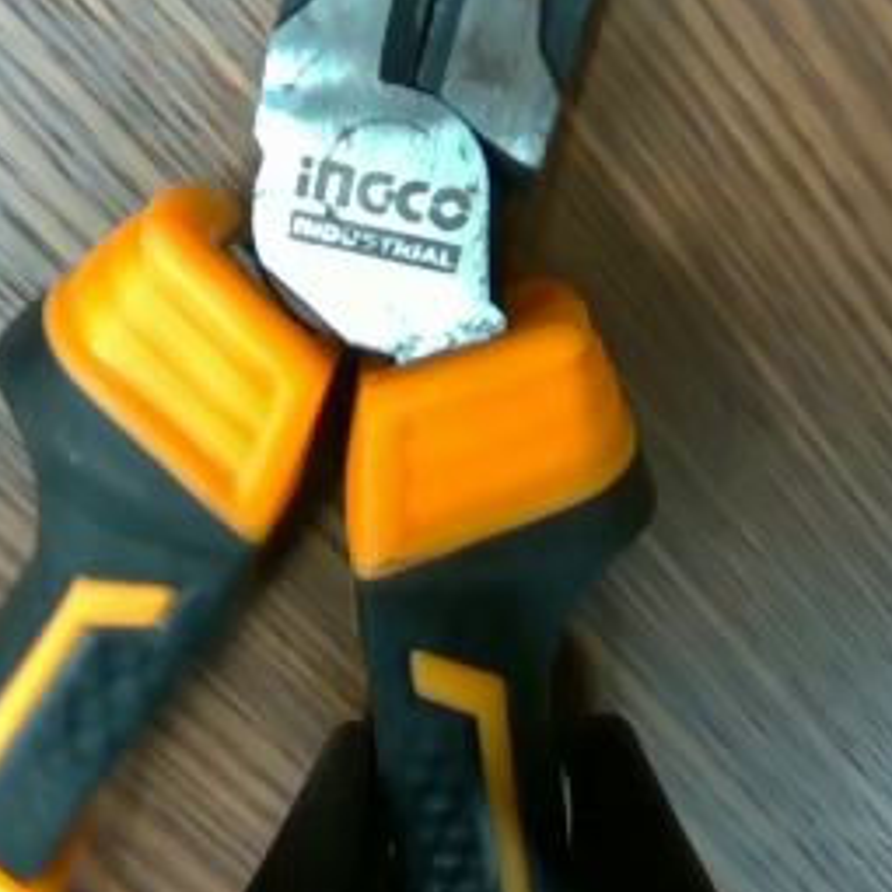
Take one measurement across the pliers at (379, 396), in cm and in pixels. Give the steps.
True span ≈ 4.2 cm
Endpoints: (13, 326), (638, 447)
Apparent span = √((638 − 13)² + (447 − 326)²) = 637 px
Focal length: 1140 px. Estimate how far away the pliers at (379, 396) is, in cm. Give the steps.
Distance = focal length × true span ÷ apparent span = 1140 × 4.2 ÷ 637 = 7.5 cm
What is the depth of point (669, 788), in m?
0.102
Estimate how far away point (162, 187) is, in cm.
8.4
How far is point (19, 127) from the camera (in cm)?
8.2
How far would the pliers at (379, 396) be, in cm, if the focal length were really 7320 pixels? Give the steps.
Distance = focal length × true span ÷ apparent span = 7320 × 4.2 ÷ 637 = 48.3 cm
